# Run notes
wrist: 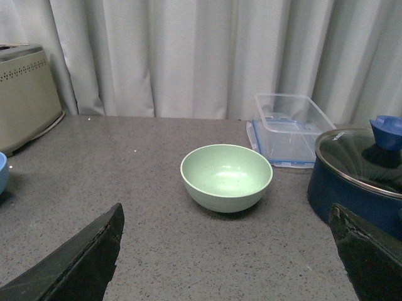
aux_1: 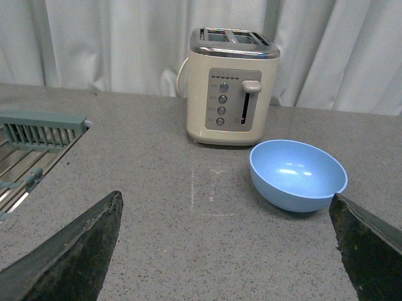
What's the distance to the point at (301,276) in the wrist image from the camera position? 0.283 metres
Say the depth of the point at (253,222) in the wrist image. 0.355 metres
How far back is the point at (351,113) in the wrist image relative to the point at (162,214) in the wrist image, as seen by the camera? 0.305 metres
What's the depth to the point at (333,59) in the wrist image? 0.610 metres
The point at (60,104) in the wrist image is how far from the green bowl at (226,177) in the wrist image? 0.506 metres
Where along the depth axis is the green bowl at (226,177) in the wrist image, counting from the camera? 0.427 metres
